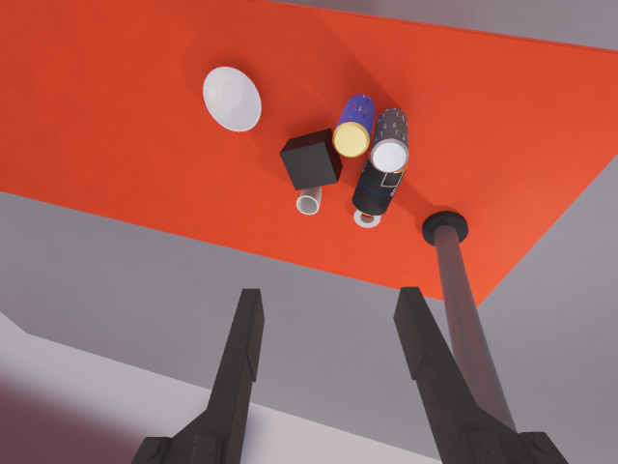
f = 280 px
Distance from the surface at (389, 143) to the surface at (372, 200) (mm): 152
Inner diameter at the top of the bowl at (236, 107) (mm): 104
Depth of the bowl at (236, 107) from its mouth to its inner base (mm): 23
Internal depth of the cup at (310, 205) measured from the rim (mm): 62
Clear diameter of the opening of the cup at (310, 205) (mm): 42
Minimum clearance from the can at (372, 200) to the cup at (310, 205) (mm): 65
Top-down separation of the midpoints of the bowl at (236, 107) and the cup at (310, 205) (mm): 236
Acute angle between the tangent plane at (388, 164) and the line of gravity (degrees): 90
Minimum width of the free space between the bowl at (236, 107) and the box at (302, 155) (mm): 65
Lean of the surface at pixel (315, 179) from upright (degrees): 90
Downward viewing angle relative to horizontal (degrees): 46
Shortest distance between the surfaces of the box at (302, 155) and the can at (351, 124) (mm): 36
